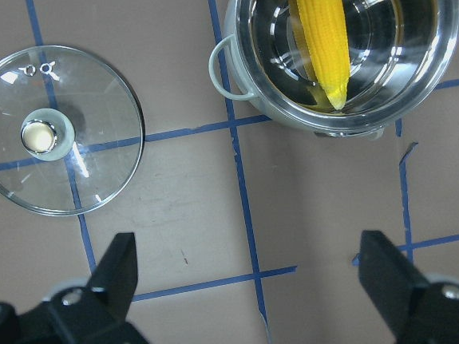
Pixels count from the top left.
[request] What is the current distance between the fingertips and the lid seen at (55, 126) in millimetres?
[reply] About 387 mm.
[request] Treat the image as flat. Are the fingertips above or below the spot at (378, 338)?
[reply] Above.
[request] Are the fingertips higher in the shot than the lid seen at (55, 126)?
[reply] No.
